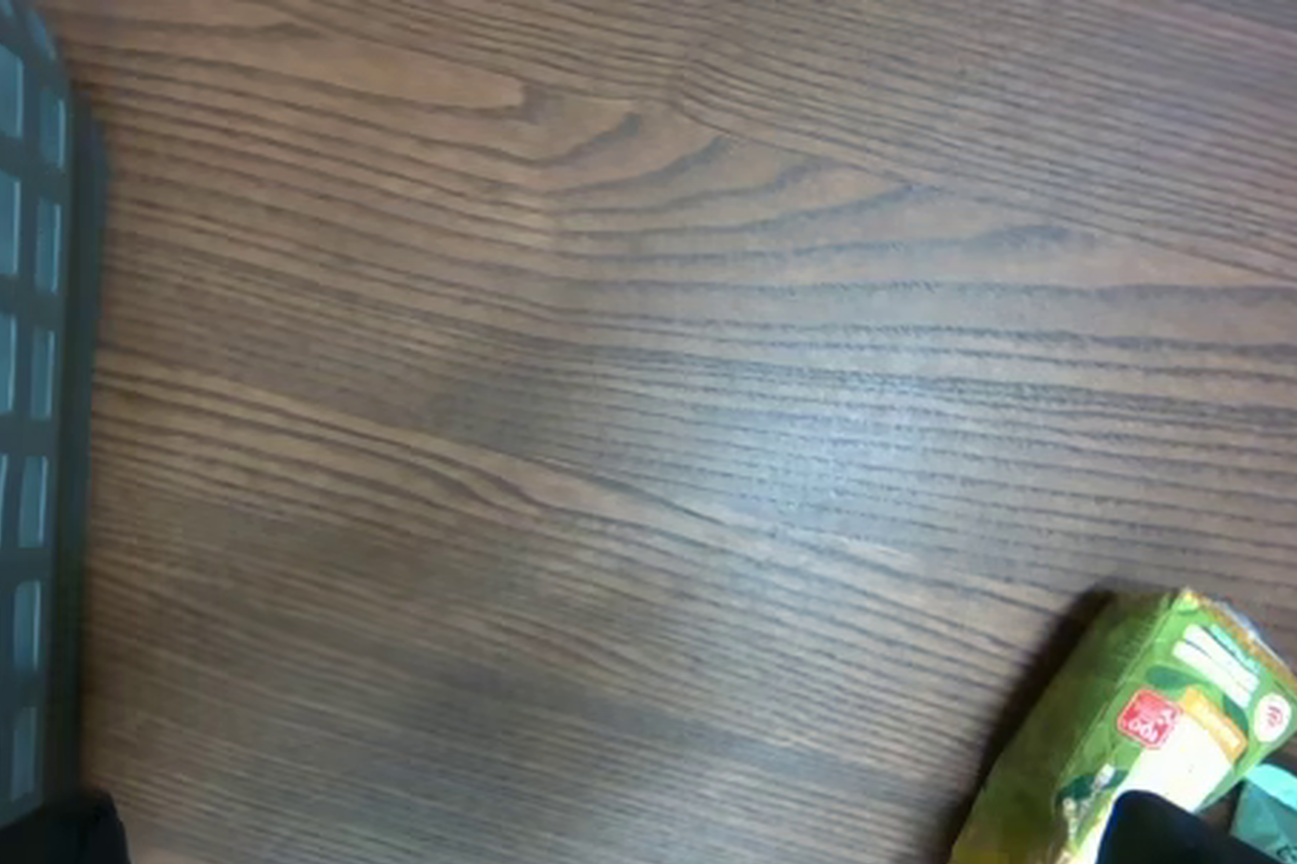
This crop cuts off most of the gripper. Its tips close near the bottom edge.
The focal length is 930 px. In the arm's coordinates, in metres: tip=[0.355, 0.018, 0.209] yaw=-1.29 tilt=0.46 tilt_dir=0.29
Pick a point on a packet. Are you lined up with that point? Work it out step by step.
Packet: pixel (1173, 702)
Where the gripper would land: (596, 618)
Gap right in the image ≈ 0.166 m
Gap up in the image ≈ -0.019 m
Image right, in the arm's axes = (cos(yaw), sin(yaw)) = (cos(-1.29), sin(-1.29)) = (0.277, -0.961)
Image up, in the arm's axes = (-sin(yaw), cos(yaw)) = (0.961, 0.277)
Move = gap right · image right + gap up · image up = 0.166 · (0.277, -0.961) + (-0.019) · (0.961, 0.277) = (0.028, -0.165) m
Goal = tip + move = (0.355, 0.018) + (0.028, -0.165) = (0.383, -0.147) m
Distance to move = √(0.028² + (-0.165)²) = 0.167 m
Lined up (within 0.02 m)? 0.167 ≥ 0.02, so no
